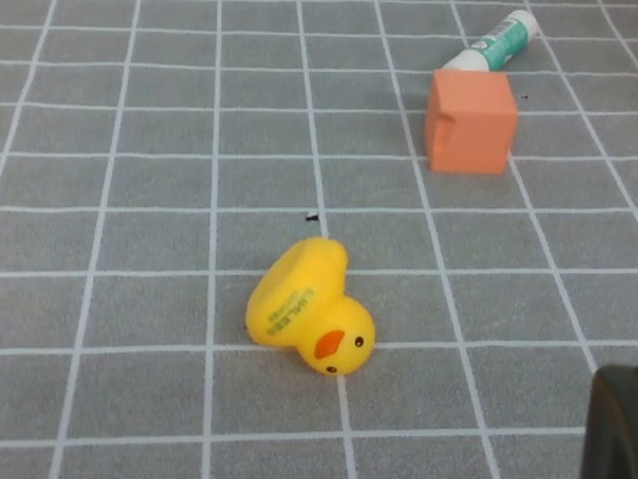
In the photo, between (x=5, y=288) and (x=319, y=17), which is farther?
(x=319, y=17)

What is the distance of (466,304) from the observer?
1.119 feet

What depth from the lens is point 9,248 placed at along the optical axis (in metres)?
0.346

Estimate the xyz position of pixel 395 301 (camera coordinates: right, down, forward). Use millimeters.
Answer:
(30, 24, 340)

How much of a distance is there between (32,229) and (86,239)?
2.3cm

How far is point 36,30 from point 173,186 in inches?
6.04

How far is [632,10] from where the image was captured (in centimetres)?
53.3

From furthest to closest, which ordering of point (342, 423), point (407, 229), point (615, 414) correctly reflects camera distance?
point (407, 229)
point (342, 423)
point (615, 414)

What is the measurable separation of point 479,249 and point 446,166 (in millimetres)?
53

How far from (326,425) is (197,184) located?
136mm

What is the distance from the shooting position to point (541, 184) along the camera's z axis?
400 mm

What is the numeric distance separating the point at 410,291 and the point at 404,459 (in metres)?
0.077

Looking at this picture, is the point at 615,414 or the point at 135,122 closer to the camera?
the point at 615,414

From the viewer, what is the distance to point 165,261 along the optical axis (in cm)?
34.7

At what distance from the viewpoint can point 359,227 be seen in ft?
1.214

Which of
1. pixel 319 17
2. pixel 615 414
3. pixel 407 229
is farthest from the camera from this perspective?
pixel 319 17

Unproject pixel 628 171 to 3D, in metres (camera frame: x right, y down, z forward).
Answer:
(0.147, -0.032, 0.412)

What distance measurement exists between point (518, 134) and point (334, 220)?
0.382 feet

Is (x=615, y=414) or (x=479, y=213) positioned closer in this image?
(x=615, y=414)

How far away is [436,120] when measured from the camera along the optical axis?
0.391 m

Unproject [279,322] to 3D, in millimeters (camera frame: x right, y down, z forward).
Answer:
(-14, 29, 299)

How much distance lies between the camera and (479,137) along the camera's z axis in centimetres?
38.9

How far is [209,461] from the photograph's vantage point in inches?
11.11
